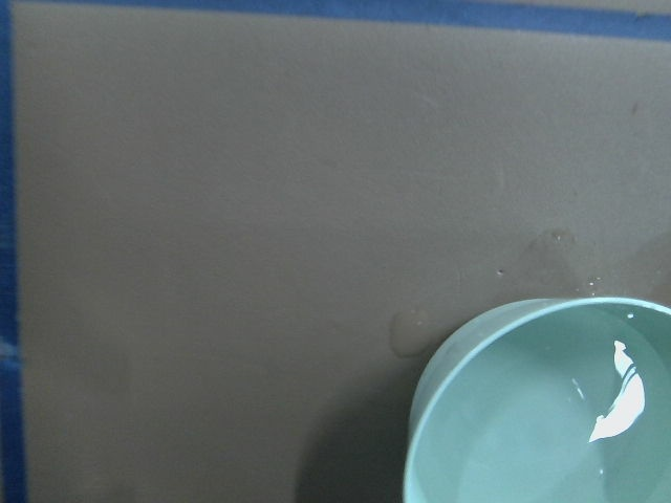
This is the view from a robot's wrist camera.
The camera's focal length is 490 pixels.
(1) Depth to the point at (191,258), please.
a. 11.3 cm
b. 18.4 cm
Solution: b
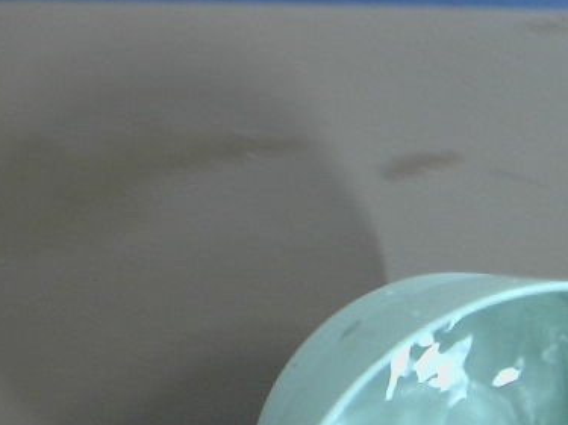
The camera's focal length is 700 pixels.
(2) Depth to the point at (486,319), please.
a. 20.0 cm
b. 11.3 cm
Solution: a
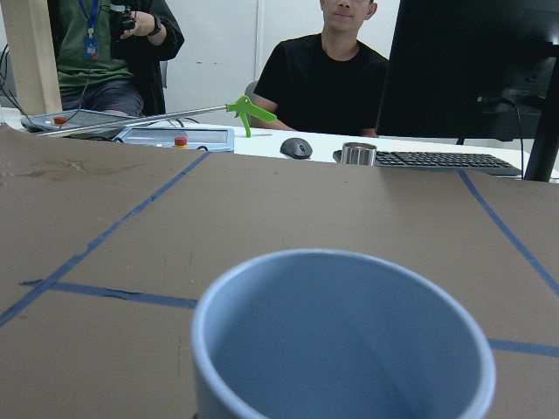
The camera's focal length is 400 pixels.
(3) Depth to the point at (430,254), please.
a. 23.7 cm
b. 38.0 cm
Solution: b
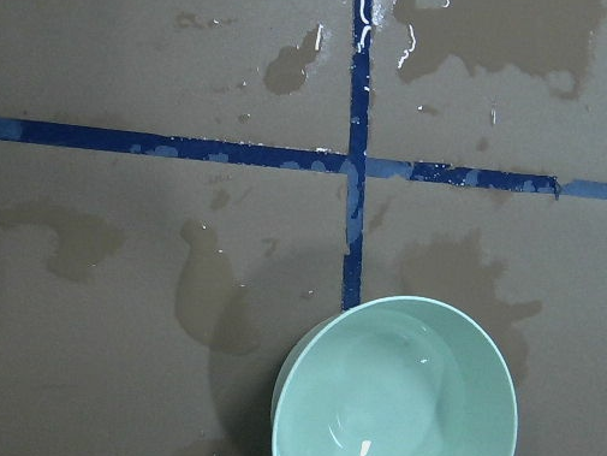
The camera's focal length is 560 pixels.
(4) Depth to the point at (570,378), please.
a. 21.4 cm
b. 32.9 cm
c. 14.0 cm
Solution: b
